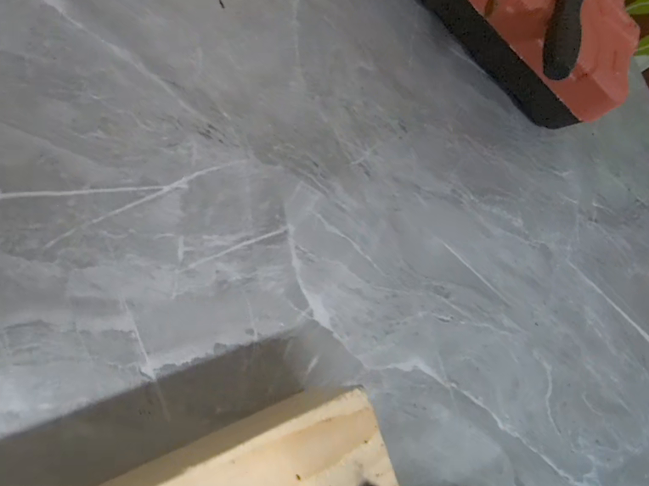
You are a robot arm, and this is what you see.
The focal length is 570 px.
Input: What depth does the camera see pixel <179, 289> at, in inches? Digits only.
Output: 10.0
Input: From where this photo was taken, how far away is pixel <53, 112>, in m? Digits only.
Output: 0.233
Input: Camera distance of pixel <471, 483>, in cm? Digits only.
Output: 34.4
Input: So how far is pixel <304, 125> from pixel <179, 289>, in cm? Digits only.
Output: 12.6
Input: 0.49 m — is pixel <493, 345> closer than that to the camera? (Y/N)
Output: Y
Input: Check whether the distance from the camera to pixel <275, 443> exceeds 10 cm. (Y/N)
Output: Y
